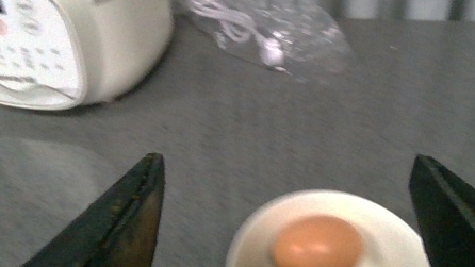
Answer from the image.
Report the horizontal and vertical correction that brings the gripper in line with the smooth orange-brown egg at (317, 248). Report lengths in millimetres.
right: 34 millimeters; down: 148 millimeters

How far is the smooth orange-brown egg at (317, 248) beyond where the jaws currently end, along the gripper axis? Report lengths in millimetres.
about 90 millimeters

